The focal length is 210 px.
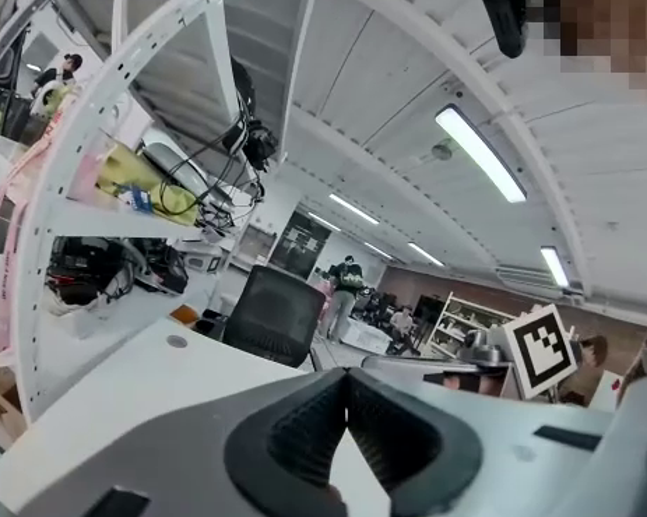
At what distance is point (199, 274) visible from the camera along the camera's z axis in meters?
1.58

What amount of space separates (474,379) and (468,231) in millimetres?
4077

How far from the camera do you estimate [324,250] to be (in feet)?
14.36

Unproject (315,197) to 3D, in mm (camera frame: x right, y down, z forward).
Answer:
(-187, -1304, 4437)

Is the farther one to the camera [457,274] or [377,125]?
[457,274]

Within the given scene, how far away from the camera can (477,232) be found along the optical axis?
318.2 cm

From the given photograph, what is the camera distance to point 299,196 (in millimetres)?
4411

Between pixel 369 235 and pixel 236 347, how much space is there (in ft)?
12.63

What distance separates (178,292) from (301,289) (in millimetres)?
674

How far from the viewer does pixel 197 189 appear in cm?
91.1

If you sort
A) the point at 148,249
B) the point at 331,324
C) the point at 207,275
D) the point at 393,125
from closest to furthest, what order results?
the point at 148,249 < the point at 207,275 < the point at 393,125 < the point at 331,324

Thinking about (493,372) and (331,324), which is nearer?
(493,372)

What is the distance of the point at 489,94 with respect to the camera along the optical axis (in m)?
0.99

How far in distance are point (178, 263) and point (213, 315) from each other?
0.86 m

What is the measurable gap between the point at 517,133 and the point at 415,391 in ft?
6.63

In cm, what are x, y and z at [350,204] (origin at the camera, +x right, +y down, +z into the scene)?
(51.7, -106.8, 408.0)

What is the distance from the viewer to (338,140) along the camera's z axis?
274.9cm

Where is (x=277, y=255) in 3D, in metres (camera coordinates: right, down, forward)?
(-0.937, -0.073, 4.253)

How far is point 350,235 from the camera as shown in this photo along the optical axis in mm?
4473

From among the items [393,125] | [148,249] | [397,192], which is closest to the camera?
[148,249]

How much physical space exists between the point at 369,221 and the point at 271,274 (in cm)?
359.4

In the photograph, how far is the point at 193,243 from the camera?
168.0cm

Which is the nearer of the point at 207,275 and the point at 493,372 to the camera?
the point at 493,372
